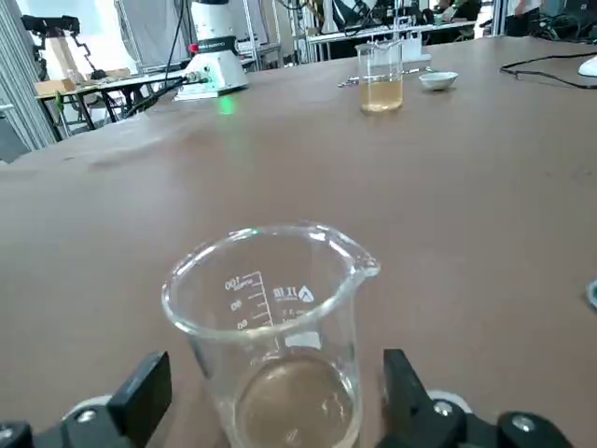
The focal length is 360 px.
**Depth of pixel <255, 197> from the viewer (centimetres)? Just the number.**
34.9

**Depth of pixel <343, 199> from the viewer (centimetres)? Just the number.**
31.7

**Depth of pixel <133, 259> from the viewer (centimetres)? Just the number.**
27.4

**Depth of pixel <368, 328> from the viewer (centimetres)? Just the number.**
18.0

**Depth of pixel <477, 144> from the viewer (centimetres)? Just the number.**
39.1

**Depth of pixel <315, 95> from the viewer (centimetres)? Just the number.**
82.4

